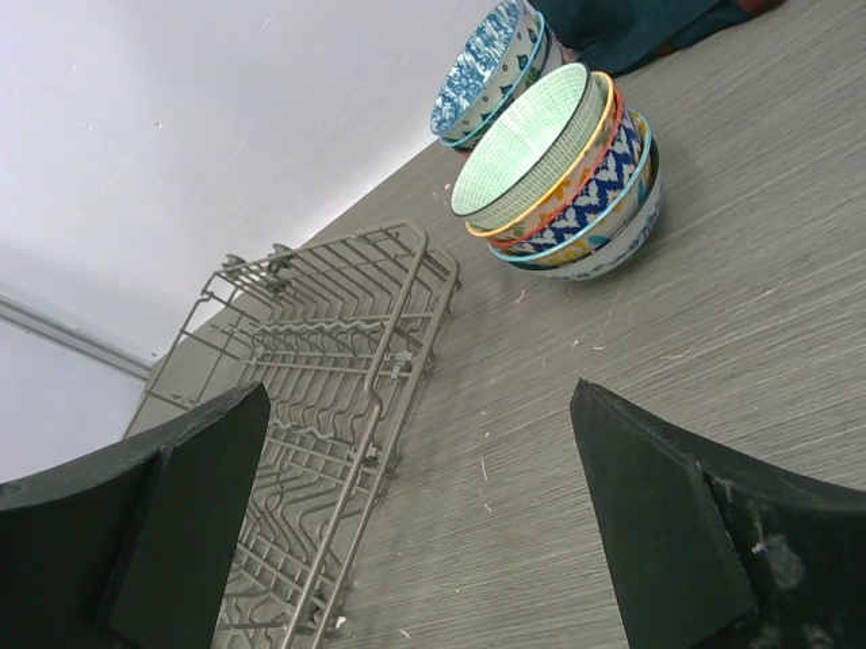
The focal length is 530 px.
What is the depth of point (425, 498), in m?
0.377
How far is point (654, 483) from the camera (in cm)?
9.8
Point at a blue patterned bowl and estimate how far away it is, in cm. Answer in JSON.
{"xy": [482, 57], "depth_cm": 46.3}
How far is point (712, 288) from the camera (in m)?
0.306
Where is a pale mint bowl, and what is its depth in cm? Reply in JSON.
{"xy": [555, 111], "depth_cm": 34.4}
